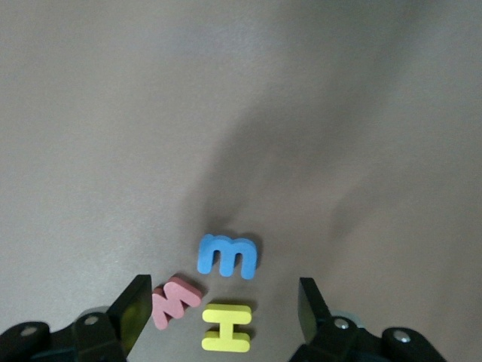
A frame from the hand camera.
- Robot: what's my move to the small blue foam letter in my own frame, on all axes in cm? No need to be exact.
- Right 0 centimetres, up 2 centimetres, forward 2 centimetres.
